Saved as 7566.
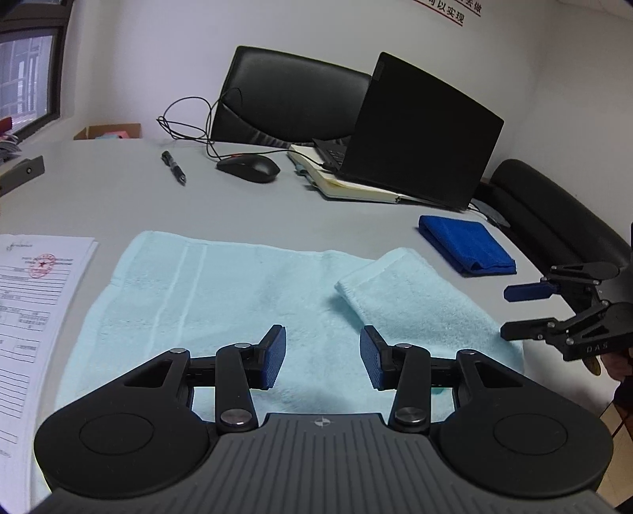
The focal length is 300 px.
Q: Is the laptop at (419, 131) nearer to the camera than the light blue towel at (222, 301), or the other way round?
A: The light blue towel.
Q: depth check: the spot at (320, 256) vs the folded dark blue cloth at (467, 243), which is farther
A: The folded dark blue cloth at (467, 243).
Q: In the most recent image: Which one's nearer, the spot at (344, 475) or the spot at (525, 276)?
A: The spot at (344, 475).
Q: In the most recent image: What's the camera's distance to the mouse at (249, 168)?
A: 442 mm.
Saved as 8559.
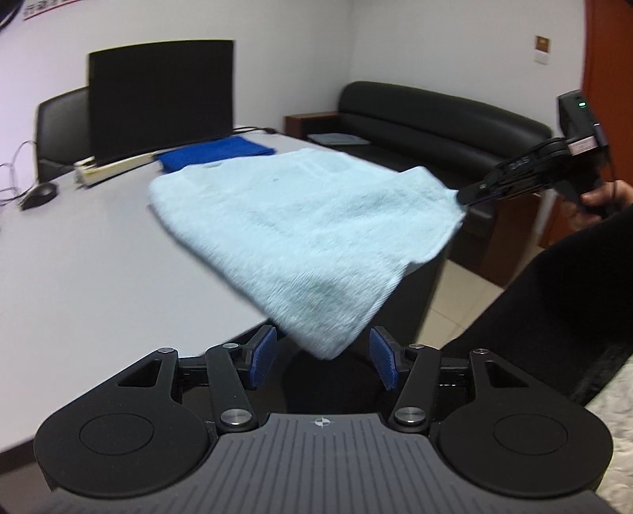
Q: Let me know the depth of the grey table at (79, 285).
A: 194 mm.
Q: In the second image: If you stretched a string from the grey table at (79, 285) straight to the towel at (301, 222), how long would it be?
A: 214 mm.
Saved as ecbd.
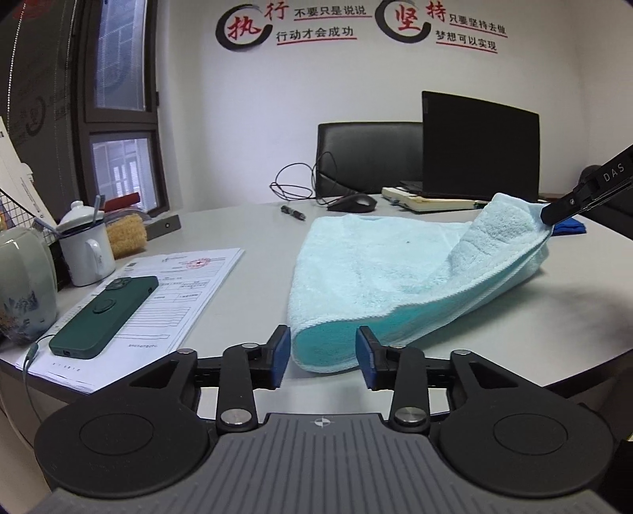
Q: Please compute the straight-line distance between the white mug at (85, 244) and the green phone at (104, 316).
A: 181 mm.
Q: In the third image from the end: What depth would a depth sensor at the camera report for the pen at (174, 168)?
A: 411 mm.
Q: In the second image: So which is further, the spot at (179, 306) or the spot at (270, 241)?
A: The spot at (270, 241).
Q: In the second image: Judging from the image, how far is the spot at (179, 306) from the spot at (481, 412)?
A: 189 mm.
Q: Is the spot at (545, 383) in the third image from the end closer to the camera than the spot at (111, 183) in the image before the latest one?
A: Yep.
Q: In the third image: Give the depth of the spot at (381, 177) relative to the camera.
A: 1040 mm.
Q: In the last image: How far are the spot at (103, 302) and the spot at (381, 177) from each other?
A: 962 mm.
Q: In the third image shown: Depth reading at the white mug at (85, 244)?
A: 339 mm.
